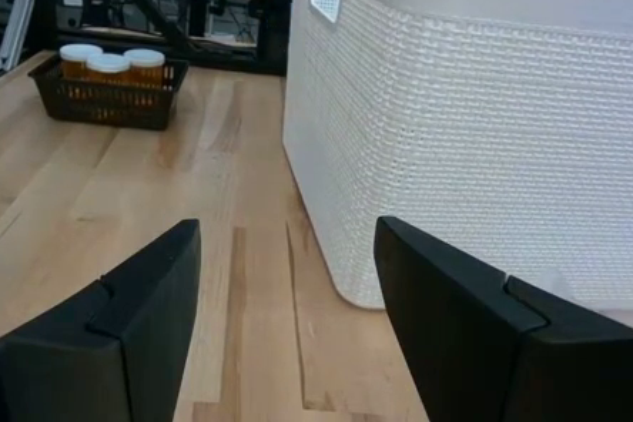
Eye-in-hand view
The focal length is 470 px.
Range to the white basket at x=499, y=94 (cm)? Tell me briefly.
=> Somewhere near 20.7 centimeters.
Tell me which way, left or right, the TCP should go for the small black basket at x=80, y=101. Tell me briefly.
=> Hmm, left.
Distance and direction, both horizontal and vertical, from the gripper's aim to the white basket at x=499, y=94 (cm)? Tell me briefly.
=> 10.0 centimeters right and 1.4 centimeters up, roughly.
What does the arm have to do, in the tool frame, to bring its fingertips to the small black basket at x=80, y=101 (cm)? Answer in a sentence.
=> Shift 19.1 centimeters left, 4.9 centimeters down and 38.1 centimeters forward.
